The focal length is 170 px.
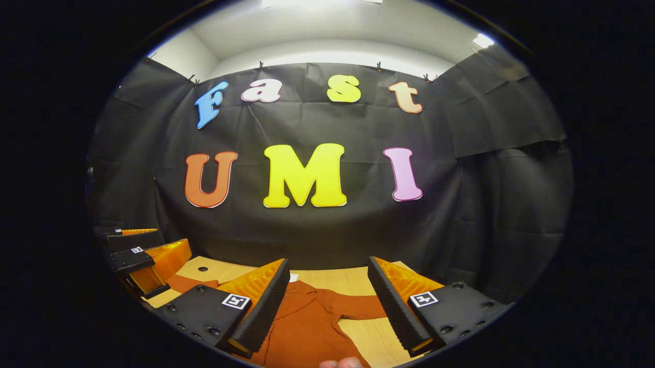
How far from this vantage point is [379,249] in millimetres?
725

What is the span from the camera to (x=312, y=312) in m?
0.347

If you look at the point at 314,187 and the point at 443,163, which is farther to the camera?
the point at 443,163

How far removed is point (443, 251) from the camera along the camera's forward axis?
0.767 metres

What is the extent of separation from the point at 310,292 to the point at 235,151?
756 millimetres

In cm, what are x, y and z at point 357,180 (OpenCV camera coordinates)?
(13.3, -3.8, 73.8)

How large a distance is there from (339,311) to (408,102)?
1269mm

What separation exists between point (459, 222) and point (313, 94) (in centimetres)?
123.5

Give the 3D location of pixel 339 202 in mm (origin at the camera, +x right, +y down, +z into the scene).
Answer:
(49, 69, 710)

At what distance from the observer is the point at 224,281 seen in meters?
0.466

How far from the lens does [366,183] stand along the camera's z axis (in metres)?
0.742

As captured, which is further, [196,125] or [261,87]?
[261,87]

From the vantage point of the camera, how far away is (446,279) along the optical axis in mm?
685

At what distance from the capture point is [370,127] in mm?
796

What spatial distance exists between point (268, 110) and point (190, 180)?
0.569m

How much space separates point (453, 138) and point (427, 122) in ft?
0.793

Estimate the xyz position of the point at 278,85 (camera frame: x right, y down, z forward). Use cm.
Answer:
(-29.0, -67.7, 74.3)

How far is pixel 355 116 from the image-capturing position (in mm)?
792

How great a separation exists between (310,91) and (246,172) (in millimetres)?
610

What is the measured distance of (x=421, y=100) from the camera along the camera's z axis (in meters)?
0.868

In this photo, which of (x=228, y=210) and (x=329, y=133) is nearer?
(x=228, y=210)
